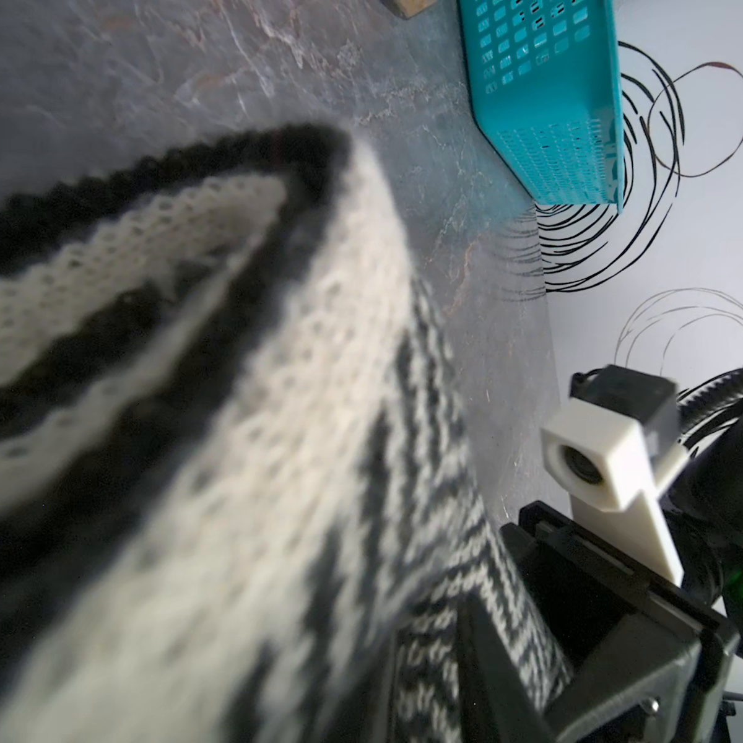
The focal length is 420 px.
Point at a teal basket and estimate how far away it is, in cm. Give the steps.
Position in the image: (542, 50)
Edge pixels: (473, 108), (620, 98)
Span in pixels = sqrt((620 - 473)^2 + (108 - 98)^2) = 147 px
Actual span ≈ 10.5 cm
Distance = focal length * actual span / span in pixels = 420 * 10.5 / 147 = 30.0 cm
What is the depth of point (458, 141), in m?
0.288
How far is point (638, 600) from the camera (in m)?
0.156
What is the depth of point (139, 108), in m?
0.090
